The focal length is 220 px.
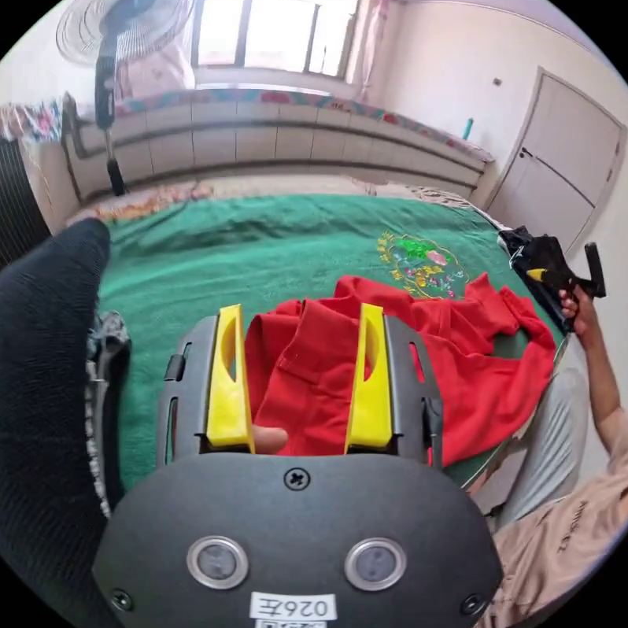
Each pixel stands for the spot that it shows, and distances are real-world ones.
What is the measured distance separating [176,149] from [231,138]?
376mm

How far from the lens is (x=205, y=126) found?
1003 mm

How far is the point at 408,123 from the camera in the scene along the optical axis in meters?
1.470

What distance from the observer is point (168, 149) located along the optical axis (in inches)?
39.59

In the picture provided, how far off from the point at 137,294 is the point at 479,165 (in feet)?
12.635

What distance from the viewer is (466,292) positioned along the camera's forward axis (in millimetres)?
597

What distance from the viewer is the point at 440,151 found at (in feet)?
6.010

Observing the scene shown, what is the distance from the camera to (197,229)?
56.0 centimetres

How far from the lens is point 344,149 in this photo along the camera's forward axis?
1533mm

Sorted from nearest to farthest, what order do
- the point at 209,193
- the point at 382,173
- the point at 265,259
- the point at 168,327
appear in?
1. the point at 168,327
2. the point at 265,259
3. the point at 209,193
4. the point at 382,173

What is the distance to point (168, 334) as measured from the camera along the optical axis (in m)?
0.373

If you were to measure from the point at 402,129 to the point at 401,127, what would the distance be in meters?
0.020

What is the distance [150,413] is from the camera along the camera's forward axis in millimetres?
282

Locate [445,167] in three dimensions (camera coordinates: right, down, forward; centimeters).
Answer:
(157.3, -172.3, 204.3)

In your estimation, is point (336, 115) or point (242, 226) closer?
point (242, 226)

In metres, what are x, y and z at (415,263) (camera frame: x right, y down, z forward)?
(0.324, -0.159, 0.657)

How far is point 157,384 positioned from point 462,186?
12.061ft

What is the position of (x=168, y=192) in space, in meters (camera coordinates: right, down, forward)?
(-0.566, -0.478, 0.682)

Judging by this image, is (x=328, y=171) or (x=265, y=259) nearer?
(x=265, y=259)

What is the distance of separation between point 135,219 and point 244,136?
1094 mm

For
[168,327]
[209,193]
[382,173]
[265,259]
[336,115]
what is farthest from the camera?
[382,173]

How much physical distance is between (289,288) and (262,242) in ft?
0.640

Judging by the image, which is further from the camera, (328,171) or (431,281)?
(328,171)
